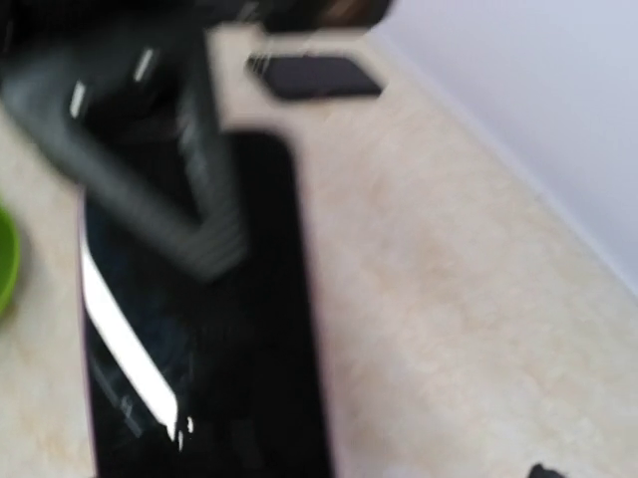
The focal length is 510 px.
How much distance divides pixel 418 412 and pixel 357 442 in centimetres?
5.0

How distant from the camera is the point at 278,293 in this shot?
0.150 m

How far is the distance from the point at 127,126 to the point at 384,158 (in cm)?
36.0

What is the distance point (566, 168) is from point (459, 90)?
0.172m

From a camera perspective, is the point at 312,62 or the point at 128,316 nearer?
the point at 128,316

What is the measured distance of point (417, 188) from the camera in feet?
1.545

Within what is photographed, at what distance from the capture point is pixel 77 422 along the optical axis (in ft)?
0.780

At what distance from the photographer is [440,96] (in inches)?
25.33

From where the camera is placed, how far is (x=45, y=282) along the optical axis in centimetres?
28.1

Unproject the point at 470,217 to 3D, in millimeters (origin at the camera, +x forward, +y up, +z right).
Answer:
(472, 21, 148)

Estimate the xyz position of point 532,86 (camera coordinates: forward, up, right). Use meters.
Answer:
(0.550, 0.178, 0.254)

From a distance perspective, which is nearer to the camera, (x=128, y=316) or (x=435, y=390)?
(x=128, y=316)

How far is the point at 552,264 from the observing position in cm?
47.1

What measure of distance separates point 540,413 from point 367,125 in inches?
12.53

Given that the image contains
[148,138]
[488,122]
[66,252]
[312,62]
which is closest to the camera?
[148,138]

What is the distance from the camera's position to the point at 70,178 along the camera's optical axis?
134 millimetres

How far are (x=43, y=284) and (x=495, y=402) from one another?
0.307m

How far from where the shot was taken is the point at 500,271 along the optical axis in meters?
0.435

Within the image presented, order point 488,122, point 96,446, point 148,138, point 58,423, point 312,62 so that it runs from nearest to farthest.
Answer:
point 96,446 < point 148,138 < point 58,423 < point 312,62 < point 488,122

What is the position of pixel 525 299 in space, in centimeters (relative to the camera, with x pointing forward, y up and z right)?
(42.2, -5.2, 18.5)

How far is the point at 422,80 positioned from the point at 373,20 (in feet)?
1.642

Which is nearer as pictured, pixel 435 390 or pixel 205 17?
pixel 205 17

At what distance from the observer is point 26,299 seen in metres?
0.270
